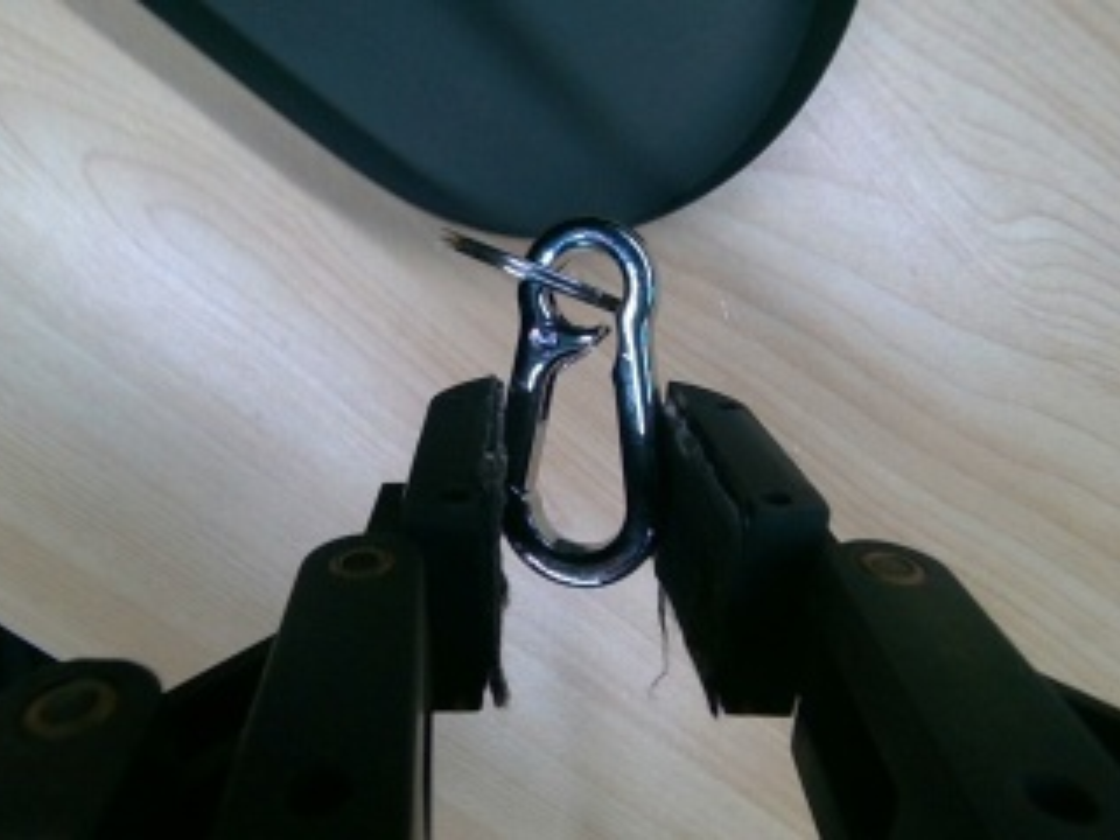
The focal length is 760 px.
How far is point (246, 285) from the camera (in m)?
0.219
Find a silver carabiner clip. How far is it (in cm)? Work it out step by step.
Position in the image: (554, 341)
Endpoints: (548, 233), (611, 581)
Size in pixels = √((611 − 548)² + (581 − 233)²) = 354 px
Real size ≈ 4.4 cm
Distance = focal length × real size / size in pixels = 760 × 4.4 / 354 = 9.4 cm
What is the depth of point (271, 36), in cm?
20.5
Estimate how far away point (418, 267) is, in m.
0.220
